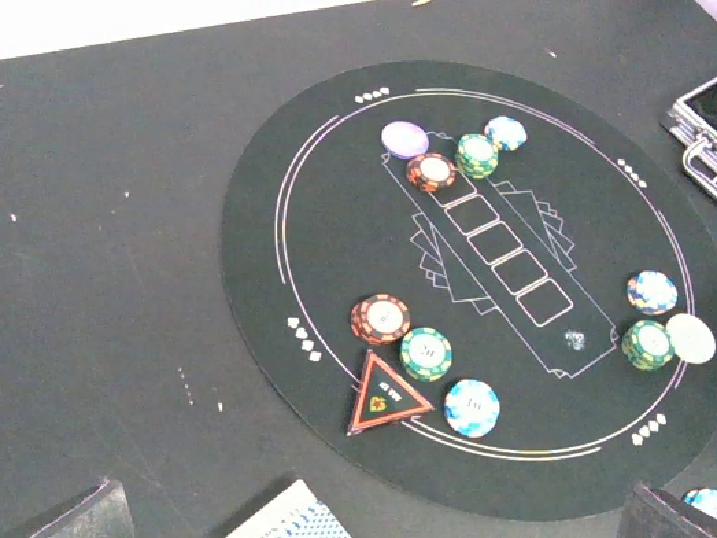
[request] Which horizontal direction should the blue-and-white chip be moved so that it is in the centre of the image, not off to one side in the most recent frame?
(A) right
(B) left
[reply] B
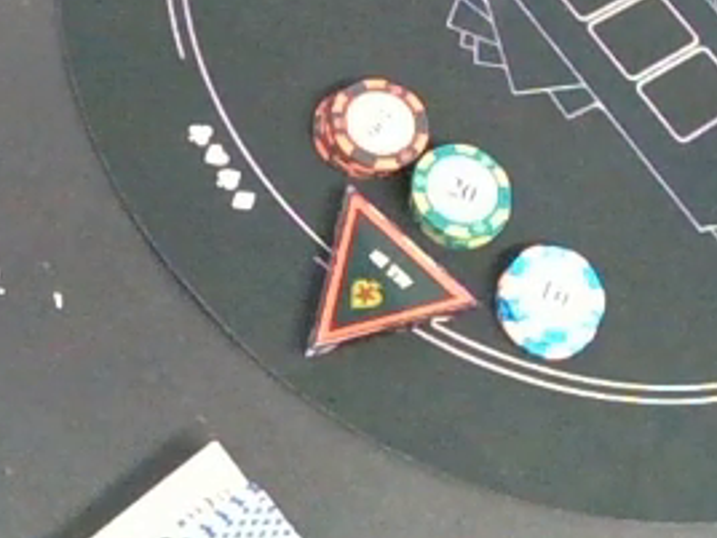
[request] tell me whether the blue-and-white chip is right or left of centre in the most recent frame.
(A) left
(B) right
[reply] B
